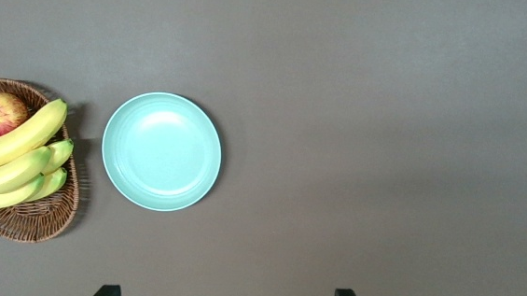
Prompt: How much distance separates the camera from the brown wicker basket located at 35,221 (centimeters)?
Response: About 64.3 centimeters

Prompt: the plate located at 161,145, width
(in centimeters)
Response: About 19.8 centimeters

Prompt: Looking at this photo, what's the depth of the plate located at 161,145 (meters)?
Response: About 0.616 meters

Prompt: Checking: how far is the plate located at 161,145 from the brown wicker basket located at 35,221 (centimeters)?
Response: About 27.1 centimeters

